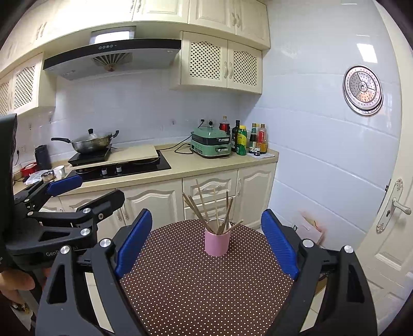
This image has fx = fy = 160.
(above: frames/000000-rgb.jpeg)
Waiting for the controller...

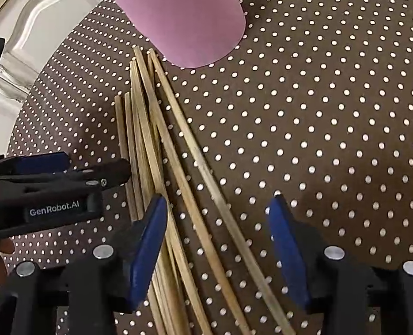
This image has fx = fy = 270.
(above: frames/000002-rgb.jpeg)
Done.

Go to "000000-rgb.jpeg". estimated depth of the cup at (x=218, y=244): 17.5 inches
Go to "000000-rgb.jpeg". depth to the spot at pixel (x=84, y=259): 2.3 inches
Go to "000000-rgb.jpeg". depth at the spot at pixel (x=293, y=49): 31.7 inches
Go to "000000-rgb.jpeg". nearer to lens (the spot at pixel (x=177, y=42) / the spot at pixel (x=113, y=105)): The spot at pixel (x=177, y=42)
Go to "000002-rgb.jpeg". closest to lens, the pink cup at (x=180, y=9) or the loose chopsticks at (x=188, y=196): The pink cup
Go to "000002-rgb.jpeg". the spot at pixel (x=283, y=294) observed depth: 5.8 inches
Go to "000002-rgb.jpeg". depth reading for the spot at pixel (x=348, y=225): 5.8 inches
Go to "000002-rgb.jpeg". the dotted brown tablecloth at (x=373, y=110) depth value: 6.2 inches
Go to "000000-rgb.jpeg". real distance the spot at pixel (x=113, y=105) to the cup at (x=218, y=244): 49.7 inches
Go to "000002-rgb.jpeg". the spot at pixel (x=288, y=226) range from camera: 3.8 inches
